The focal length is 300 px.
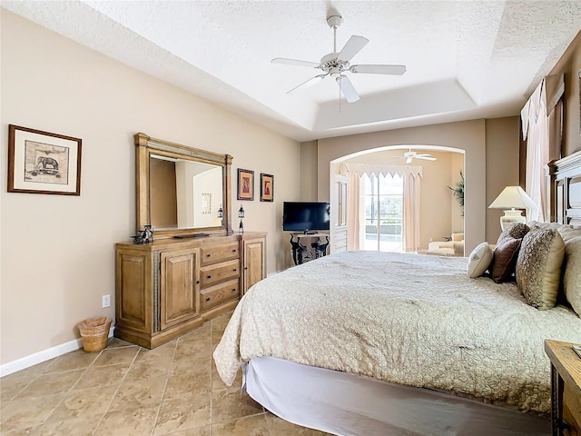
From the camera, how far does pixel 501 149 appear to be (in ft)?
14.2

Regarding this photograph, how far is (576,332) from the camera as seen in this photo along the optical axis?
122 centimetres

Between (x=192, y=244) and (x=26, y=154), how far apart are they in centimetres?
145

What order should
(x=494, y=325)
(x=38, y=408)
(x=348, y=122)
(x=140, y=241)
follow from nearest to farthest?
1. (x=494, y=325)
2. (x=38, y=408)
3. (x=140, y=241)
4. (x=348, y=122)

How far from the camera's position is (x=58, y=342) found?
247 centimetres

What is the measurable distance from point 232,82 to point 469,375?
3317mm

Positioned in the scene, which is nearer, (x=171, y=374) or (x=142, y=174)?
(x=171, y=374)

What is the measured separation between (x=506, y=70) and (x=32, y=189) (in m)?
4.29

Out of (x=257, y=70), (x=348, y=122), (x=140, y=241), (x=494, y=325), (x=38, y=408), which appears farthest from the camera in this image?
(x=348, y=122)

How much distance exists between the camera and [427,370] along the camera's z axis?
4.43ft

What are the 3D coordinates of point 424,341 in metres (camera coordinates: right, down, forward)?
(0.61, 0.56, 1.36)

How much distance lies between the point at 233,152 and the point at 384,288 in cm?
318

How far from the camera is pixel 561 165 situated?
2.51 m

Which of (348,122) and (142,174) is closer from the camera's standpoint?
(142,174)

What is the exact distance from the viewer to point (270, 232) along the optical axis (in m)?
5.13

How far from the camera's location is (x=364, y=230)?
812 centimetres

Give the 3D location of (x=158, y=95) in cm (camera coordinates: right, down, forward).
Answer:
(-142, -131, 321)

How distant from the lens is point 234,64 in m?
3.23

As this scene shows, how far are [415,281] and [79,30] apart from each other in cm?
314

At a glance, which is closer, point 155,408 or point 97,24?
point 155,408

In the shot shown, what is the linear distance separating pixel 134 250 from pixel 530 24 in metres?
3.57

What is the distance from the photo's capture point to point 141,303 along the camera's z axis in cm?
266

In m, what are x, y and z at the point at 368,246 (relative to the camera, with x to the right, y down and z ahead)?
(2.11, 0.78, 8.12)
